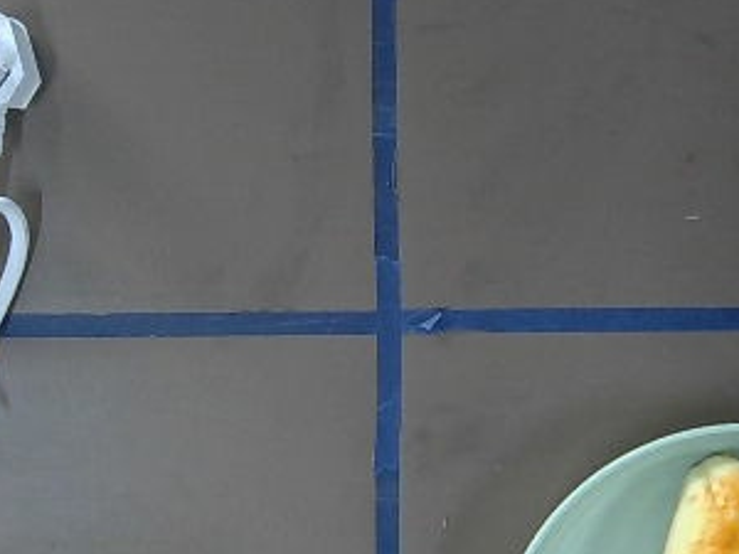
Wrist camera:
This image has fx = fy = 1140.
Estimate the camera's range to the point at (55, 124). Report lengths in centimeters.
46.5 centimeters
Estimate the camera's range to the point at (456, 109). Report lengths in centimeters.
46.2 centimeters
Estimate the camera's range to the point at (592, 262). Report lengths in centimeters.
46.5 centimeters
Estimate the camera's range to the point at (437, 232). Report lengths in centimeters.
46.5 centimeters
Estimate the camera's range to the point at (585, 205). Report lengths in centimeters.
46.4 centimeters
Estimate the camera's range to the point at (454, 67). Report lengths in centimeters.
46.1 centimeters
